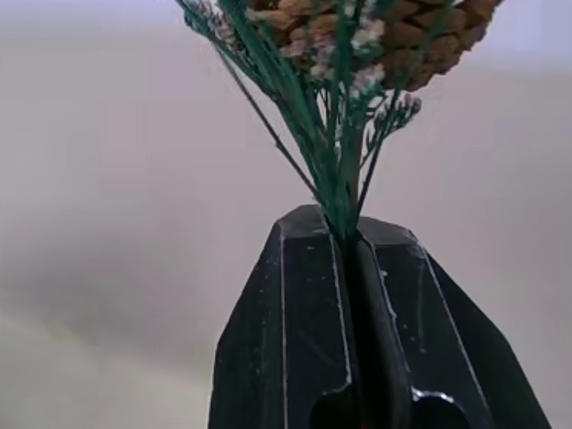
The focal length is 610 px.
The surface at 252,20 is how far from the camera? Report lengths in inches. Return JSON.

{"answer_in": 3.5}

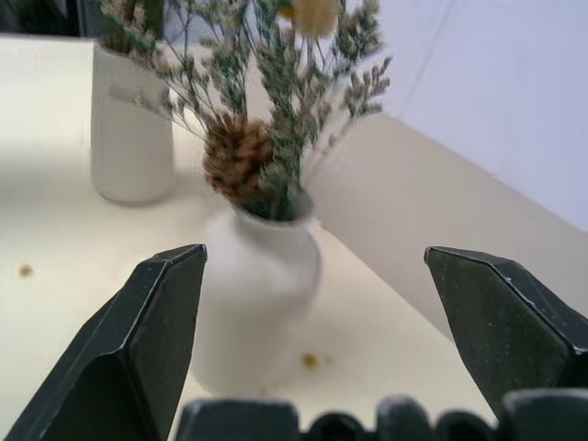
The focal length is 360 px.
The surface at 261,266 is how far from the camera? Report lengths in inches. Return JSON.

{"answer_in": 8.0}

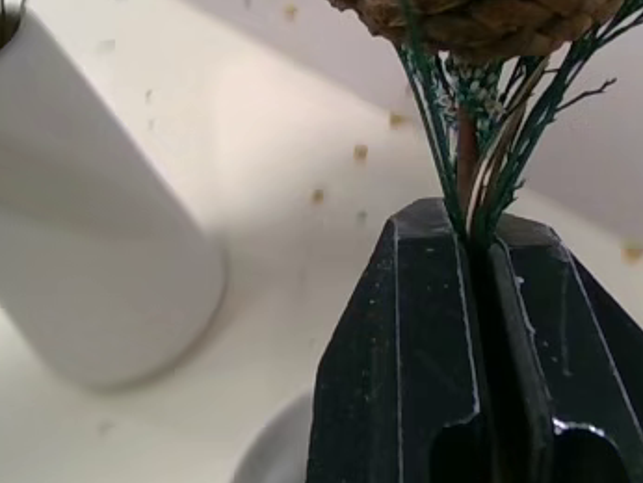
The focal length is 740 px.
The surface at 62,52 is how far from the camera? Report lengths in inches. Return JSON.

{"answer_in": 10.2}

